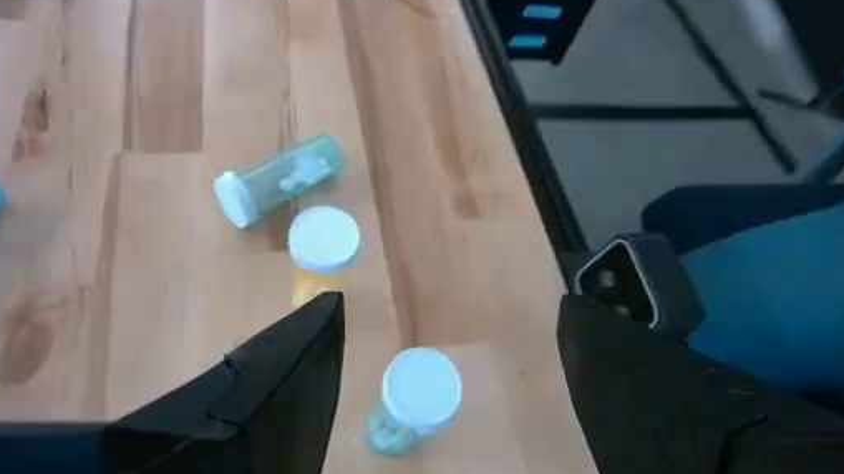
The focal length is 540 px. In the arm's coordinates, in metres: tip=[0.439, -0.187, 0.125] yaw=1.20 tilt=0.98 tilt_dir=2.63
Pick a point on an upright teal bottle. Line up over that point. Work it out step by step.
Upright teal bottle: at (413, 400)
Where the gripper would land: (399, 424)
Error right in the image ≈ 0.005 m
Error up in the image ≈ 0.007 m
Image right, in the arm's axes = (cos(yaw), sin(yaw)) = (cos(1.20), sin(1.20)) = (0.362, 0.932)
Image up, in the arm's axes = (-sin(yaw), cos(yaw)) = (-0.932, 0.362)
Move = error right · image right + error up · image up = 0.005 · (0.362, 0.932) + 0.007 · (-0.932, 0.362) = (-0.005, 0.007) m
Target = tip + move = (0.439, -0.187) + (-0.005, 0.007) = (0.434, -0.180) m
Length of the move = √((-0.005)² + 0.007²) = 0.009 m
Lined up already (within 0.02 m)? 0.009 < 0.02, so yes
